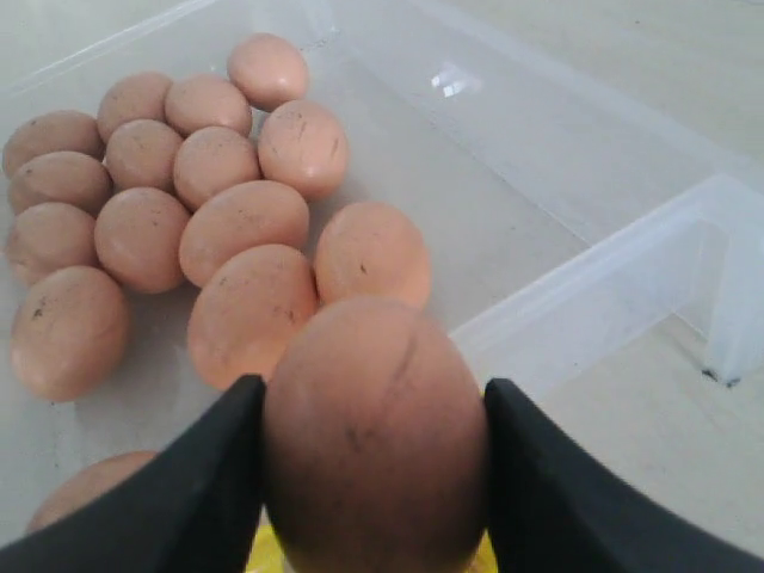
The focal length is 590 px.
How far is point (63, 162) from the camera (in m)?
0.306
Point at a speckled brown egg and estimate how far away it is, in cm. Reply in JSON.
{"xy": [303, 149], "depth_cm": 26.3}
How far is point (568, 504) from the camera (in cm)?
7.5
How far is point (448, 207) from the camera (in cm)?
28.2
